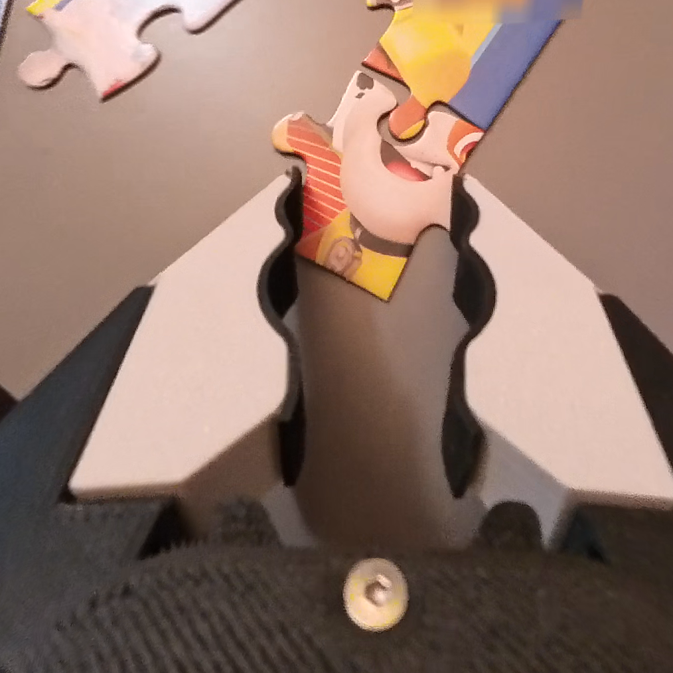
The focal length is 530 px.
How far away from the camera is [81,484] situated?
70 millimetres

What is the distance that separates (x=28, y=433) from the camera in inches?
2.99

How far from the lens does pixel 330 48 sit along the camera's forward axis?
15.4cm

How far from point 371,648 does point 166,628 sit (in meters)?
0.018

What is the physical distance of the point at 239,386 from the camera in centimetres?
7.9

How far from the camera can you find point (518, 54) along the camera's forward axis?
14.6cm

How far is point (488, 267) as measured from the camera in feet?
0.314

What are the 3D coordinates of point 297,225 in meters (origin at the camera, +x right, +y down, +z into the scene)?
(-0.009, -0.027, 0.124)

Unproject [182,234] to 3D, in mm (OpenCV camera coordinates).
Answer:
(-44, -32, 157)

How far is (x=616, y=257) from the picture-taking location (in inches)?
5.60

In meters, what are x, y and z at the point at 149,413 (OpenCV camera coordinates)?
(-0.024, 0.009, 0.077)

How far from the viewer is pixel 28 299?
6.33 inches

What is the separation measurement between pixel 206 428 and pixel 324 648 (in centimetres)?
3.1

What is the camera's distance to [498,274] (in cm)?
9.4
